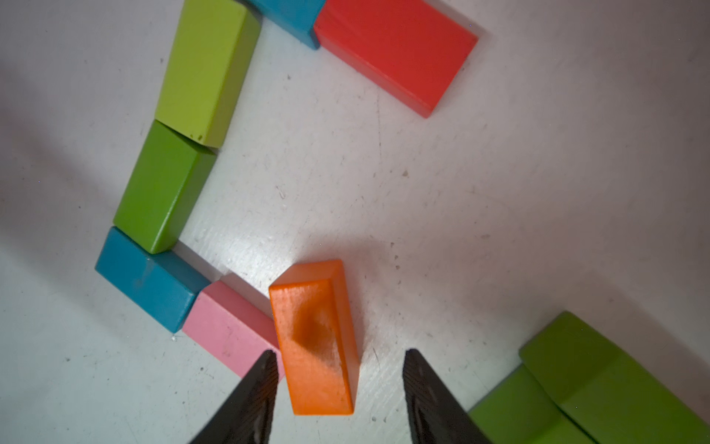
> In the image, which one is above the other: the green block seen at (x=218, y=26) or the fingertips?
the green block seen at (x=218, y=26)
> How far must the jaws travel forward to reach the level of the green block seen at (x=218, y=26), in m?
0.074 m
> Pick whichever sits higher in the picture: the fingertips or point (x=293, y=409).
the fingertips
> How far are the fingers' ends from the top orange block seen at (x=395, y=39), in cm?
12.1 cm
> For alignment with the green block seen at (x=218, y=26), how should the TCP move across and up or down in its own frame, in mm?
58 mm to the left, 111 mm up
